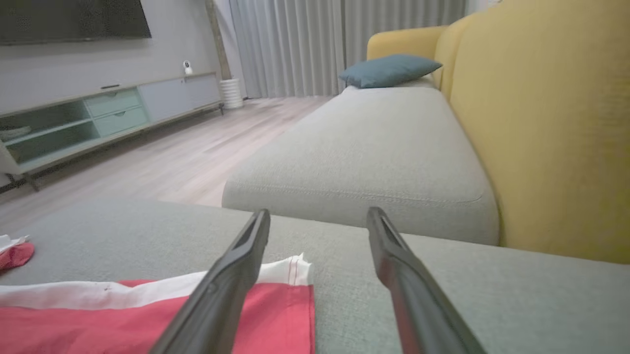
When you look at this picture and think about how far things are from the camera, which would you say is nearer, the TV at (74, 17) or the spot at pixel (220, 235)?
the spot at pixel (220, 235)
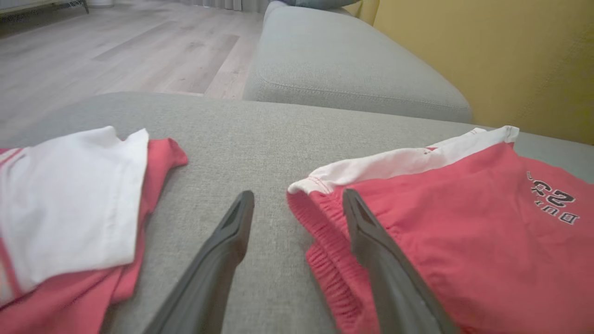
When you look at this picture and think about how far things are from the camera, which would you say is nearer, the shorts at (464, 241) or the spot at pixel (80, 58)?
the shorts at (464, 241)
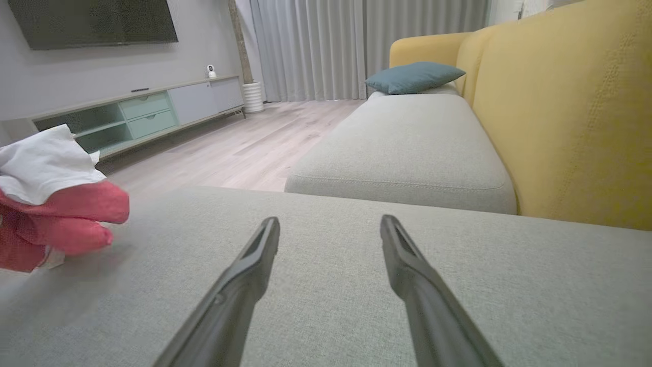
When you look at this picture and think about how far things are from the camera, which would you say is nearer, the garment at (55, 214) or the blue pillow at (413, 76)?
the garment
